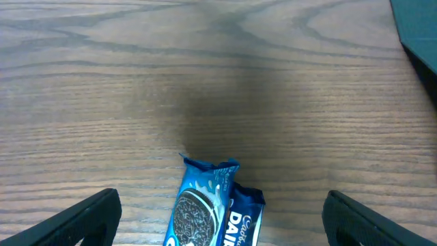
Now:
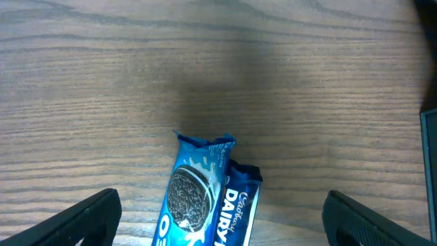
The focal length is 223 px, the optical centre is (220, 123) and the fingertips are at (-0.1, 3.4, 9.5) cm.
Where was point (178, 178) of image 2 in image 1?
[184, 202]
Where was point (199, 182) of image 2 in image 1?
[204, 205]
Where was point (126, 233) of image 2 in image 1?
out of view
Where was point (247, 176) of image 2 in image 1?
[250, 199]
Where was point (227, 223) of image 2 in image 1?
[231, 245]
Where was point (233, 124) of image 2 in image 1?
[237, 147]
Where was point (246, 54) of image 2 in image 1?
[248, 80]
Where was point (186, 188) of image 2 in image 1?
[191, 211]
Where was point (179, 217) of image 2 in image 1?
[185, 240]
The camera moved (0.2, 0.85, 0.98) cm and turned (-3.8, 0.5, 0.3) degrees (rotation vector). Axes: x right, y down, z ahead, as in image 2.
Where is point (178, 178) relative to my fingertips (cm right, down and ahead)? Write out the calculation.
In image 1: (184, 202)
Lens distortion: small
With the camera's turn undone = (184, 202) rotated by (3.8, -0.5, -0.3) degrees = (183, 186)
Parallax in y = 186 - 178 = 8 px, too small to triangulate
Depth ≈ 17.2 cm
Right of the camera = (x - centre x) × depth / focal length = (178 - 220) × 17.2 / 223 = -3.2 cm
Down from the camera = (y - centre y) × depth / focal length = (178 - 123) × 17.2 / 223 = 4.2 cm
Offset = (right, down, depth) - fingertips = (-3.2, 4.2, 17.2) - (-0.1, 3.4, 9.5) = (-3.1, 0.8, 7.7) cm
Between the fingers? no
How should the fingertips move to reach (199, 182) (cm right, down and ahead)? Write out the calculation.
In image 1: (204, 205)
Lens distortion: small
With the camera's turn undone = (204, 205) rotated by (3.8, -0.5, -0.3) degrees = (203, 189)
Parallax in y = 189 - 182 = 7 px, too small to triangulate
Depth ≈ 16.7 cm
Right of the camera = (x - centre x) × depth / focal length = (199 - 220) × 16.7 / 223 = -1.6 cm
Down from the camera = (y - centre y) × depth / focal length = (182 - 123) × 16.7 / 223 = 4.4 cm
Offset = (right, down, depth) - fingertips = (-1.6, 4.4, 16.7) - (-0.1, 3.4, 9.5) = (-1.5, 1.0, 7.2) cm
Between the fingers? no
